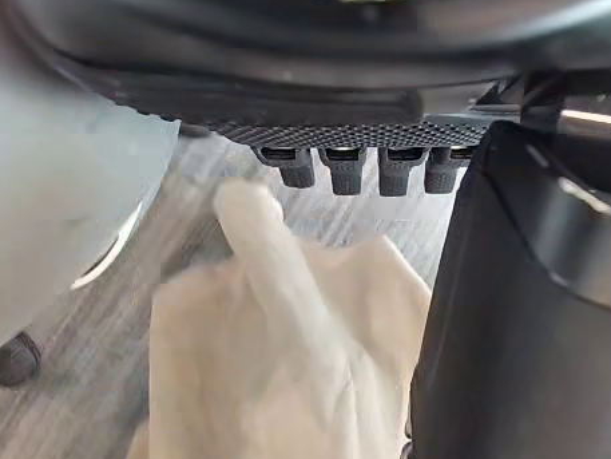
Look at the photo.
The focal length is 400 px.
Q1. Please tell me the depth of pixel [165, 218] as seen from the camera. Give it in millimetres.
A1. About 610 mm.

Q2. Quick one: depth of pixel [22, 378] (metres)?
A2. About 0.59 m.

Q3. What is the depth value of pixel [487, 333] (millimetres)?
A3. About 51 mm.

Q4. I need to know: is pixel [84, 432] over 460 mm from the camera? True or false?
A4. True.

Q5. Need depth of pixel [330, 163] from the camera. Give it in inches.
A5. About 5 in.

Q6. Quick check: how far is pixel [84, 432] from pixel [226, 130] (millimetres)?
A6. About 657 mm.

